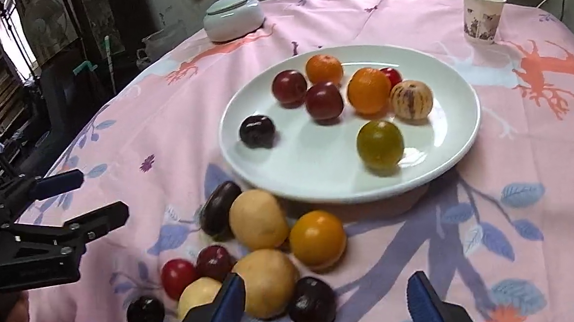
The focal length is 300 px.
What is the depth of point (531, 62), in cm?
32.4
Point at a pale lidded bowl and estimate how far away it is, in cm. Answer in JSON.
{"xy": [232, 16], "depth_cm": 52.1}
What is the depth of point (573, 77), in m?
0.287
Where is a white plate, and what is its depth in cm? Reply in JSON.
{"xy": [322, 175], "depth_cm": 25.3}
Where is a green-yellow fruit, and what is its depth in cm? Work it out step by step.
Location: (380, 145)
Edges: (356, 141), (403, 153)
Size in pixels = sqrt((403 - 356)^2 + (153 - 141)^2) = 49 px
Real size: about 3.7 cm
Distance = focal length * real size / size in pixels = 300 * 3.7 / 49 = 22.7 cm
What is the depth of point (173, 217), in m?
0.257
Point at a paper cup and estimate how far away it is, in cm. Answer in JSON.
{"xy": [482, 15], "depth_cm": 35.1}
